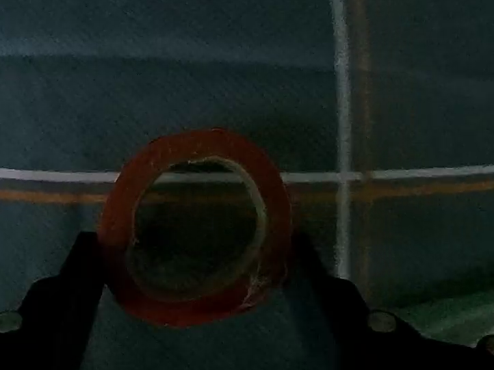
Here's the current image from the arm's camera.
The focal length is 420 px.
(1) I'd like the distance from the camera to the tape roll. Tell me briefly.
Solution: 11.0 cm from the camera.
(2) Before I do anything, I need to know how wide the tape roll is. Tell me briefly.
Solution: Something like 5.3 cm.
